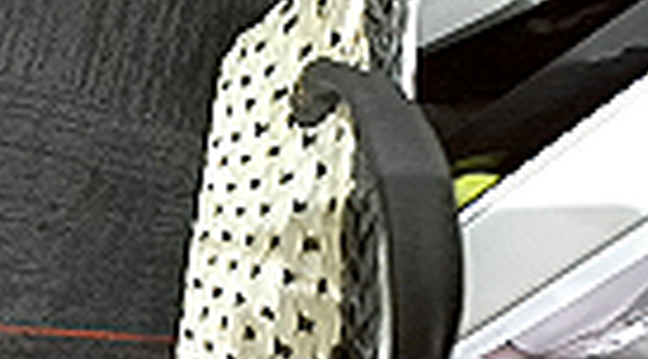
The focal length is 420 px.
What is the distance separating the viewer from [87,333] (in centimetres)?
34.5

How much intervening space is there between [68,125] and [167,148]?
0.082 meters

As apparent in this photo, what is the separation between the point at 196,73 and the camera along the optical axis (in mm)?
388

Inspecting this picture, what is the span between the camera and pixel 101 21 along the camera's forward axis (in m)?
0.342

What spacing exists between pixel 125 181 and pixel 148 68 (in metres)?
0.103

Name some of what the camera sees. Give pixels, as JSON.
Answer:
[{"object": "dark handle", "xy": [404, 196]}, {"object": "basket", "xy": [281, 219]}]

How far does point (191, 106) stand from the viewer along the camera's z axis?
1.270 feet

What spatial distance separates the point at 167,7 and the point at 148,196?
0.561 feet

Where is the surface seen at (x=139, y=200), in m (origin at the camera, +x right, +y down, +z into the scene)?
(-0.164, 0.019, 0.365)

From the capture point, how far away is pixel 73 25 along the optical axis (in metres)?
0.331

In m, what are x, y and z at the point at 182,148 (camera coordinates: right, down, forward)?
(-0.131, -0.028, 0.384)

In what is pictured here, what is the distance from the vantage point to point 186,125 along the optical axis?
0.385 metres

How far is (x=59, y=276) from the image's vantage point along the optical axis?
1.090 ft

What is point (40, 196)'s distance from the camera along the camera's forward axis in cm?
32.3

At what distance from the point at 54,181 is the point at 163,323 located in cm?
15.8
